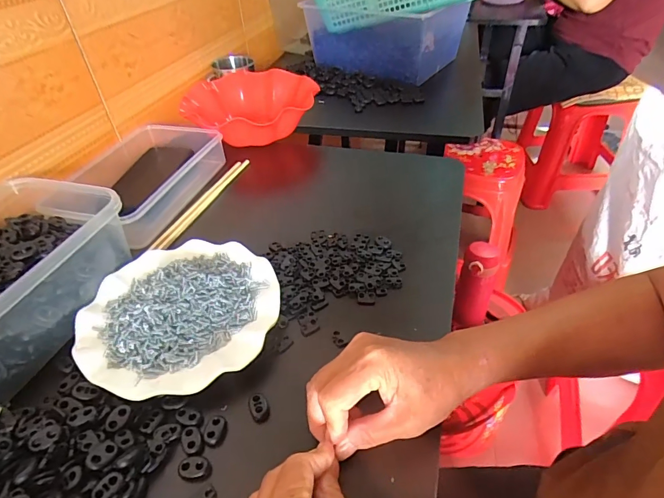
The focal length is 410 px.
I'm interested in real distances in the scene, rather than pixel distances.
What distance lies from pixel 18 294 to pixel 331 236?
30.4 cm

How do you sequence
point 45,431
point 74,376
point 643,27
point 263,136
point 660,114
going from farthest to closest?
point 643,27
point 660,114
point 263,136
point 74,376
point 45,431

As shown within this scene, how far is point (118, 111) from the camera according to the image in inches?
24.57

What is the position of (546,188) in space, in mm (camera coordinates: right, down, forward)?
(894, -251, 1698)

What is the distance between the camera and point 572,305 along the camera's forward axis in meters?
0.345

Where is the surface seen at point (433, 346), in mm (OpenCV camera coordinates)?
(77, 74, 310)

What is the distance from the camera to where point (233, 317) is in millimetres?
392

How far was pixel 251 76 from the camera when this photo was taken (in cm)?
78.4

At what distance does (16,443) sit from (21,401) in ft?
0.206

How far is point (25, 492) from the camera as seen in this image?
10.63 inches

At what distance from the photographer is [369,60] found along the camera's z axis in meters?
0.869

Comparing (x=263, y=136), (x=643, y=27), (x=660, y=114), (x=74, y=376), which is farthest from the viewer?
(x=643, y=27)

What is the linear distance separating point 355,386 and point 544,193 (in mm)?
1719

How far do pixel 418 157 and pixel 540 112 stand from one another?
151.0cm

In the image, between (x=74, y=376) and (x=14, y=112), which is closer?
(x=74, y=376)

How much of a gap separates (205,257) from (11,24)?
34.3 cm

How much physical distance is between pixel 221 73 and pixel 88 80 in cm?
27.4

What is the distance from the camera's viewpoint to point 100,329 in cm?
38.7

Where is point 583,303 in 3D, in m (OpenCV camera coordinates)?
(0.212, 0.046, 0.344)

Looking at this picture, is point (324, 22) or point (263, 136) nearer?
point (263, 136)

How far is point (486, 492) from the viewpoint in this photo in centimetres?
44.9

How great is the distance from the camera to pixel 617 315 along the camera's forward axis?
13.14 inches

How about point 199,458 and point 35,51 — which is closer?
point 199,458
